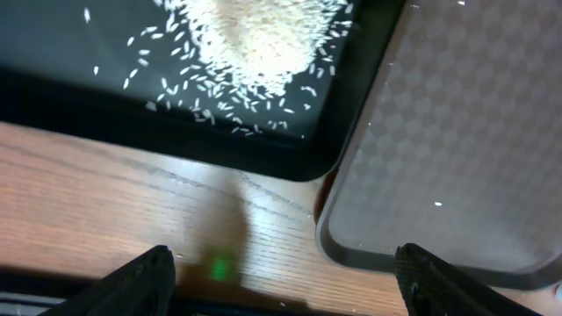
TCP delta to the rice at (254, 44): left 1.9 cm, up 5.7 cm, forward 13.0 cm
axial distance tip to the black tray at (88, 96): 11.9 cm
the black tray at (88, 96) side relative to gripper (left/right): left
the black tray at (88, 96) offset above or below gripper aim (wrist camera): up 2.5 cm
